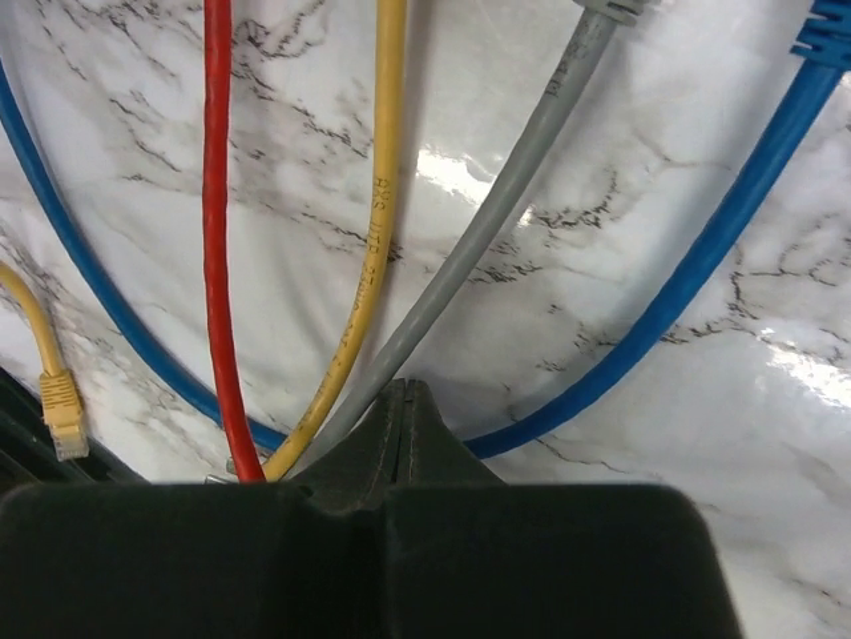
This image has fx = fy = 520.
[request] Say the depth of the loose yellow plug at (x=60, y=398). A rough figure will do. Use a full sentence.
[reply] Measured from the camera, the loose yellow plug at (x=60, y=398) is 9 in away.
